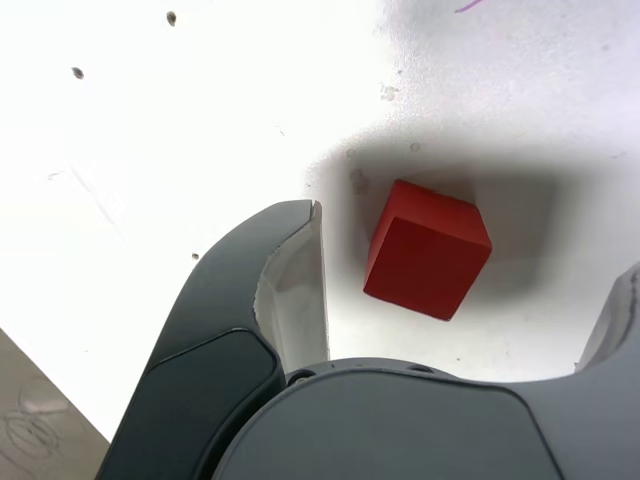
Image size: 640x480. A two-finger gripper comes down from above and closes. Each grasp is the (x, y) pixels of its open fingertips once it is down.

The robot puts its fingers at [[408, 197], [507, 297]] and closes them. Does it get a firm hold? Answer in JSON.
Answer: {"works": false, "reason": "finger_hits_object"}

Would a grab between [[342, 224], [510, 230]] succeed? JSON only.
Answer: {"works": true}

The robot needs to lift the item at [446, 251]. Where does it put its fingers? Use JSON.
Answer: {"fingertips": [[335, 249], [519, 217]]}

